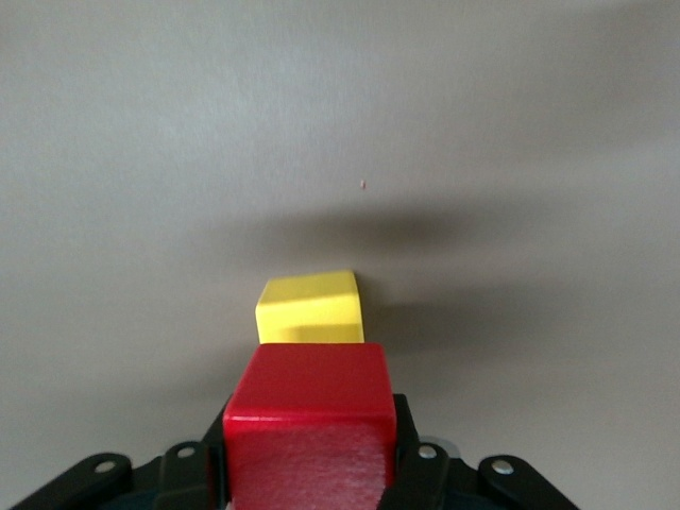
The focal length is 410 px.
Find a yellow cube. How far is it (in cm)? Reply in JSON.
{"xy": [310, 308], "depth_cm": 19.5}
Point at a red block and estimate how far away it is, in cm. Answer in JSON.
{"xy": [310, 422], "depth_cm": 11.8}
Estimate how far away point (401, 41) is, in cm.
21.4
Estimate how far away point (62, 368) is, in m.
0.245
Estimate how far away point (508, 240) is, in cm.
24.0
